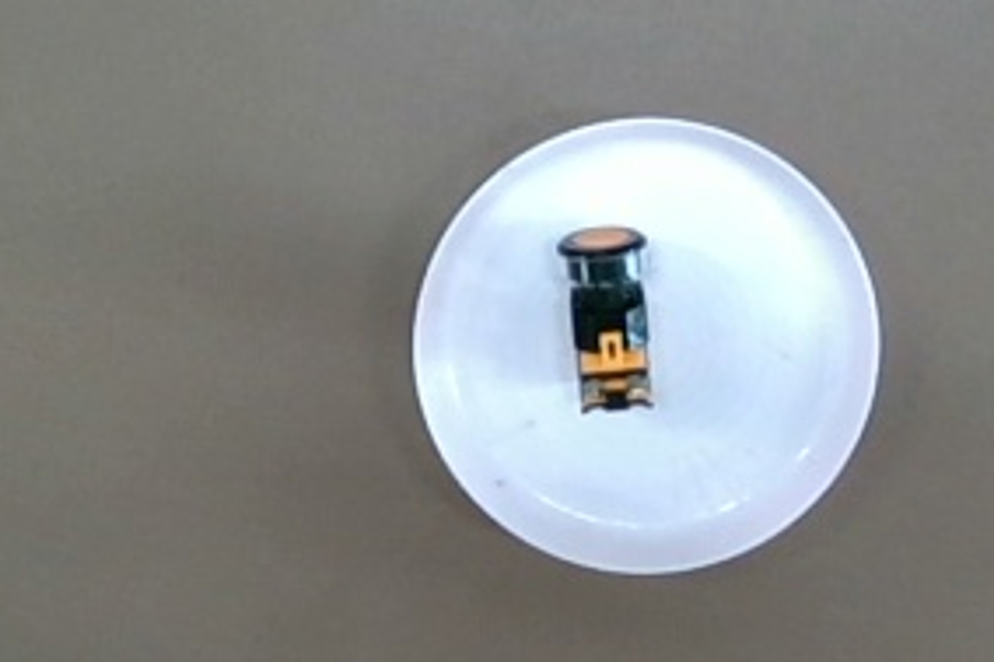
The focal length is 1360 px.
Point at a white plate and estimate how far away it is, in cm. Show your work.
Position in the image: (754, 274)
Edges: (414, 346), (876, 346)
Size in pixels = 876 - 414 = 462 px
Physical size: about 18.6 cm
Distance from the camera = focal length * physical size / size in pixels = 1360 * 18.6 / 462 = 54.8 cm
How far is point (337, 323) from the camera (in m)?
0.56
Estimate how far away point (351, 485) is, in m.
0.57
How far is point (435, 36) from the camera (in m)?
0.54
